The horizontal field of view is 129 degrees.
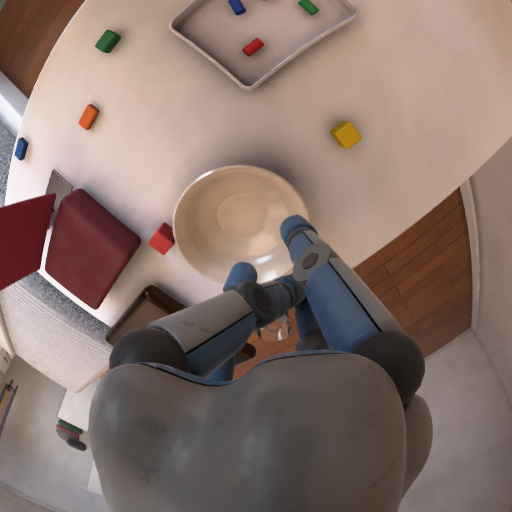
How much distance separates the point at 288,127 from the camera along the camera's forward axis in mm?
219

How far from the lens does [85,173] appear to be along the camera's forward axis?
0.776 feet

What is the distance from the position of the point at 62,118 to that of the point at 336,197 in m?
0.385

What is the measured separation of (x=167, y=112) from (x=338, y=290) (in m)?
0.250

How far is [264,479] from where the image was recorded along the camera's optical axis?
0.75 inches

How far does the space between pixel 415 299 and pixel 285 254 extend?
72.51 inches

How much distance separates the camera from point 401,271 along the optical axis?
4.464 ft

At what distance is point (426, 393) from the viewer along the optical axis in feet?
6.425

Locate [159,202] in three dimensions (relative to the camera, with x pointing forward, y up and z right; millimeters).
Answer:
(269, 69, -124)

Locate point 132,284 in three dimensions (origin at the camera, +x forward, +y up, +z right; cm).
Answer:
(35.3, -4.9, -21.4)

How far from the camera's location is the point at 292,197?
0.760 ft

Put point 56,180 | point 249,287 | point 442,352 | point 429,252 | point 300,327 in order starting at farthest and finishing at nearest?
1. point 442,352
2. point 429,252
3. point 56,180
4. point 300,327
5. point 249,287

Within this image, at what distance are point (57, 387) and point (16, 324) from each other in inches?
128.69

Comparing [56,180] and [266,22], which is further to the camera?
[56,180]

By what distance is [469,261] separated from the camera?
51.96 inches

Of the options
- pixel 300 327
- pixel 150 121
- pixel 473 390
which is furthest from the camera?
pixel 473 390

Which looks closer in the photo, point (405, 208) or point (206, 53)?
point (206, 53)

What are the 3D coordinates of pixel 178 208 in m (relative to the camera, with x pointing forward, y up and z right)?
(0.221, 0.049, -0.080)

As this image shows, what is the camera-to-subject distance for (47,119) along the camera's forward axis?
0.180 meters

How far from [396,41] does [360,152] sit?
159mm

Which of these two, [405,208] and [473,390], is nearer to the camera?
[405,208]

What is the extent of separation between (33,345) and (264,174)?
4.989 feet

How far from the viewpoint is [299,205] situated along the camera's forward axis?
22.8 centimetres
